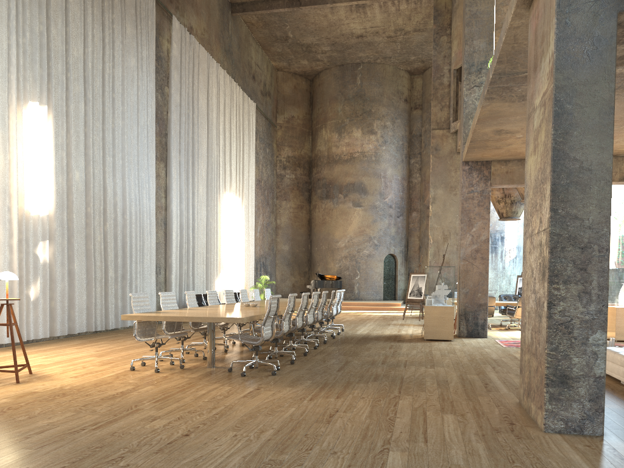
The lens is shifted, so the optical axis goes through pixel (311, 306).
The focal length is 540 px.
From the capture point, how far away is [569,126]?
417 cm

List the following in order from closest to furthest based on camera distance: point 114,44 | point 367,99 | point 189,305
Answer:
point 189,305 → point 114,44 → point 367,99

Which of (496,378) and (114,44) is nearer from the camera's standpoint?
(496,378)

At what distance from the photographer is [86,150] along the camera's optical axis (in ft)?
37.2

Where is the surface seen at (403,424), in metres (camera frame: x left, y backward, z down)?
(-0.77, -4.50, 0.99)

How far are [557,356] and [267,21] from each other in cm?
2107

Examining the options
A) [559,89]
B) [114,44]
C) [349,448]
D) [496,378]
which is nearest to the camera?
[349,448]

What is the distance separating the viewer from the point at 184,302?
16.1 meters

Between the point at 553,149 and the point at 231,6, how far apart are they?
19.3 m

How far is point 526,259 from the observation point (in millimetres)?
5145

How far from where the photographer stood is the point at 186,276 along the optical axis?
16302mm

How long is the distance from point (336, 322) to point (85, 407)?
11.3 metres

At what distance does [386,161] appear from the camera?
84.1 feet

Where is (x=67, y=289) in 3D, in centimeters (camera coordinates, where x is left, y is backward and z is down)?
(491, -1074, -33)

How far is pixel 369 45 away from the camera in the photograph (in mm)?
23403

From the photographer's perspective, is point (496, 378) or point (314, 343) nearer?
point (496, 378)

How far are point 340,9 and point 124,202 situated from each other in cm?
1290

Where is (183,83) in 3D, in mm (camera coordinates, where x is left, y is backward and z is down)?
(3785, -15726, -6556)

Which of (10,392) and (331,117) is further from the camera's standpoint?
(331,117)

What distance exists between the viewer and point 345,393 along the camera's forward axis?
5718 mm

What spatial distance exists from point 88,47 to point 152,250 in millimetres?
4931

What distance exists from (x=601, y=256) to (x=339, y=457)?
2553 millimetres

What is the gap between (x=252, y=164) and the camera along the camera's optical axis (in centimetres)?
2224
